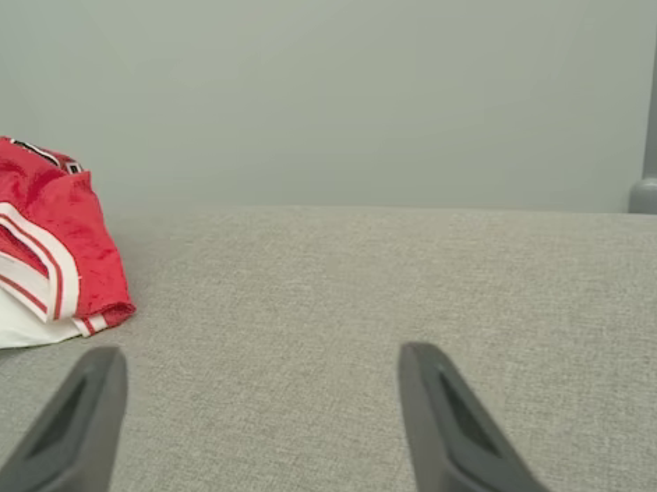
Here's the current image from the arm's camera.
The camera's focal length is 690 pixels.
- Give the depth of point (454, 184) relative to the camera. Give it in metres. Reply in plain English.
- The distance from the camera to point (454, 184) is 0.875 metres.
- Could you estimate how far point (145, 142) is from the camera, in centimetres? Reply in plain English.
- The range from the camera to point (145, 142) is 101.3 centimetres.
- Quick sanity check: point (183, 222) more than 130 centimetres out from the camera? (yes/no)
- no
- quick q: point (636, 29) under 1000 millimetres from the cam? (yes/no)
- yes
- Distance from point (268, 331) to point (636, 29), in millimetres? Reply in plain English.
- As the crow flies, point (636, 29) to point (268, 331) is 541 millimetres.
